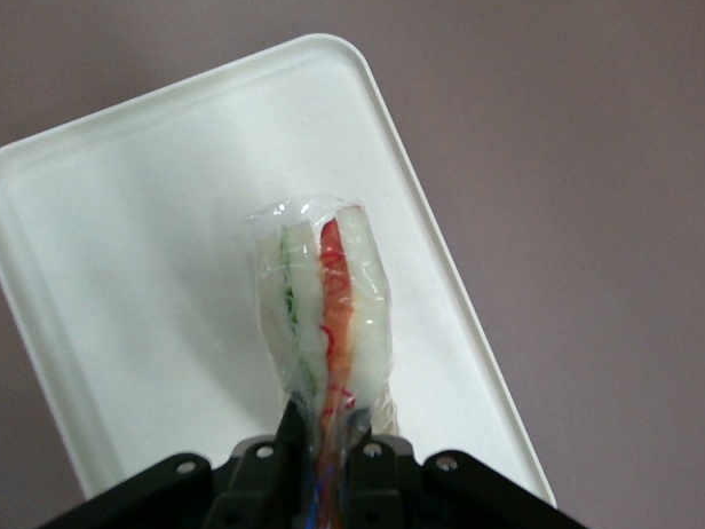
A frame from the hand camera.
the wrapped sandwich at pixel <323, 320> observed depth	146 mm
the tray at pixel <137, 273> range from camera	290 mm
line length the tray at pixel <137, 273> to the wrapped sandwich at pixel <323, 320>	195 mm
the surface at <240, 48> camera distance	305 mm
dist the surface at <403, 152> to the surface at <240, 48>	134 mm
